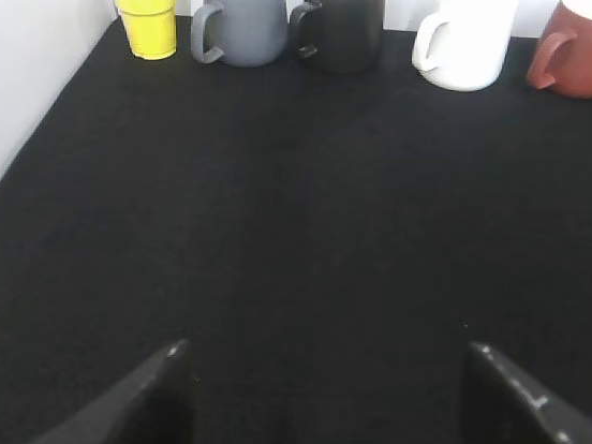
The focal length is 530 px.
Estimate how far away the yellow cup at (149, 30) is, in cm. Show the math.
True size ≈ 4.7 cm
Endpoints: (126, 30), (176, 30)
Size in pixels = 176 - 126 = 50 px
Distance from the camera = focal length * true size / size in pixels = 530 * 4.7 / 50 = 49.8 cm
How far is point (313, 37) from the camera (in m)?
0.502
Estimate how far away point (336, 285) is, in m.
0.328
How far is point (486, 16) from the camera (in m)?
0.450
